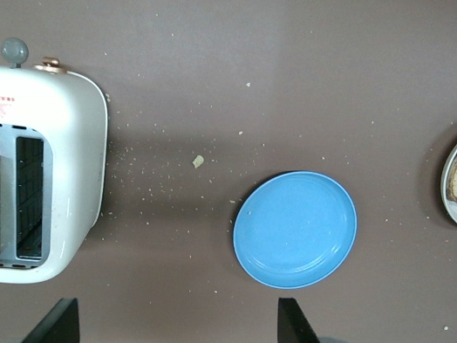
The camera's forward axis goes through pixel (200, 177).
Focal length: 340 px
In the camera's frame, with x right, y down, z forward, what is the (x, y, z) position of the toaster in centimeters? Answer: (-14.5, -6.0, 31.1)
